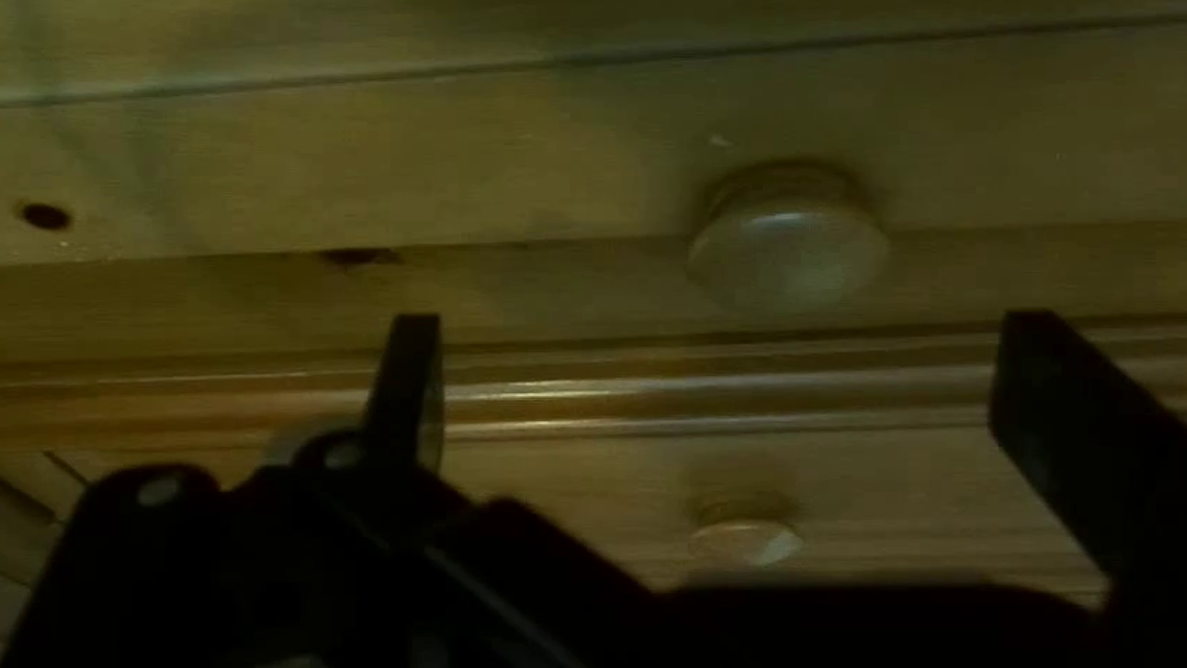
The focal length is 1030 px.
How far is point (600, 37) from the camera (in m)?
0.192
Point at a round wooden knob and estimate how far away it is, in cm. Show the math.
Pixel: (790, 243)
Edges: (693, 238), (886, 238)
Span in pixels = 886 - 693 = 193 px
Actual span: about 4.0 cm
Depth = focal length * actual span / span in pixels = 1030 * 4.0 / 193 = 21.3 cm
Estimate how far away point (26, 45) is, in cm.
19.8
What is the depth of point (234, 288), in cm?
27.0
